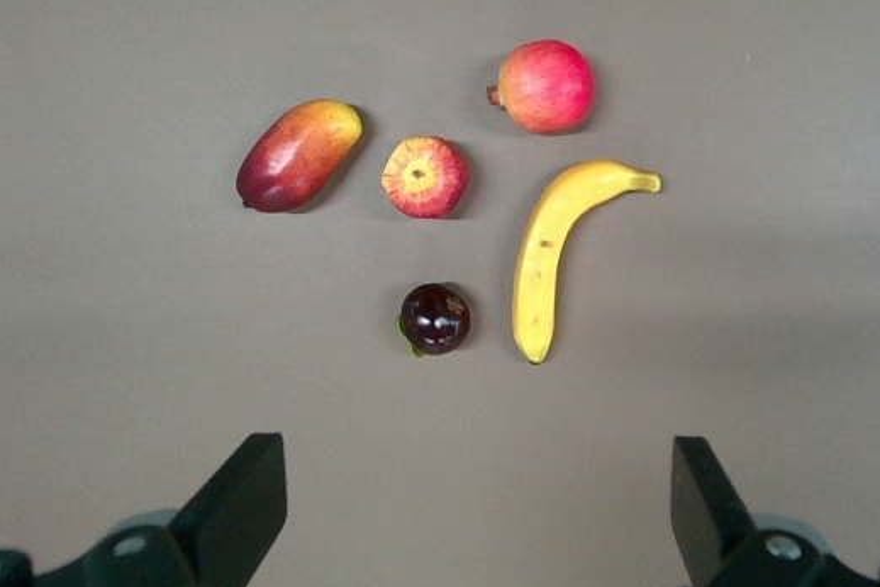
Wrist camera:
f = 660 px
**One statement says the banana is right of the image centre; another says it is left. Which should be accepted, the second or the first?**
The first

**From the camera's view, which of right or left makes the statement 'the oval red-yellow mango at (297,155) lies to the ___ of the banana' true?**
Left

